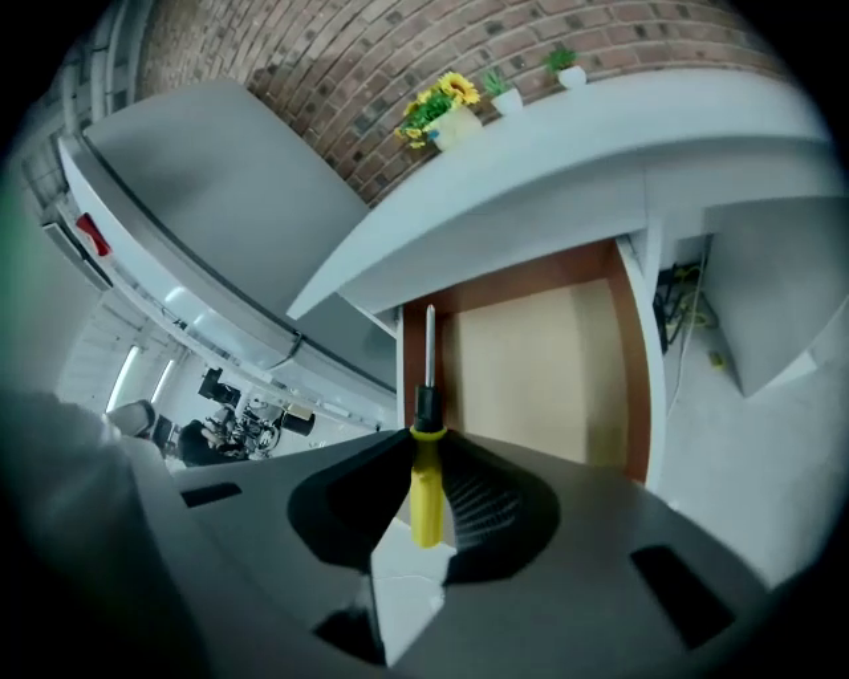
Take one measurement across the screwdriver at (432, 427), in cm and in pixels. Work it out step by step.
Physical span ≈ 1.8 cm
Endpoints: (411, 427), (445, 427)
Apparent span = 445 − 411 = 34 px
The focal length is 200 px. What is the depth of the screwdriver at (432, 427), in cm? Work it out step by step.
Depth = focal length × physical span / apparent span = 200 × 1.8 / 34 = 10.6 cm
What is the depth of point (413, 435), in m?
0.100
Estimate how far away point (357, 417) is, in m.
0.967
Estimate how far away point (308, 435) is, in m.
1.494
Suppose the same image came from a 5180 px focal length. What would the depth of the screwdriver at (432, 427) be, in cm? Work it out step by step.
Depth = focal length × physical span / apparent span = 5180 × 1.8 / 34 = 274.2 cm
